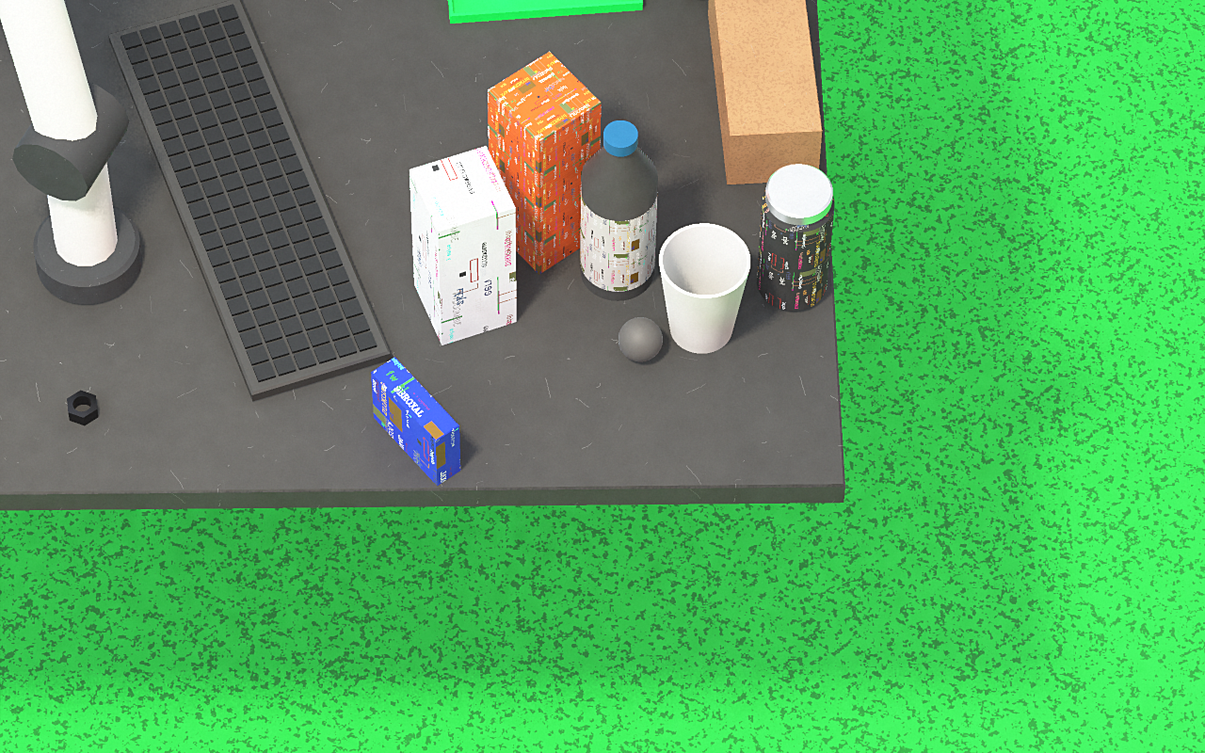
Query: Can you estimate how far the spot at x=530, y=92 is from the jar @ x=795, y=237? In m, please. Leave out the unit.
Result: 0.27
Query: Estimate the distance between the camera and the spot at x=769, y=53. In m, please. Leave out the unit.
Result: 3.99
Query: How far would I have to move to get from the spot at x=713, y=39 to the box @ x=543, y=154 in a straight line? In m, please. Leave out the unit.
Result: 0.34
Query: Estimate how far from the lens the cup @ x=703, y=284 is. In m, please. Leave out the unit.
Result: 3.90
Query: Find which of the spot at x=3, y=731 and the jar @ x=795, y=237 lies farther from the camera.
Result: spot at x=3, y=731
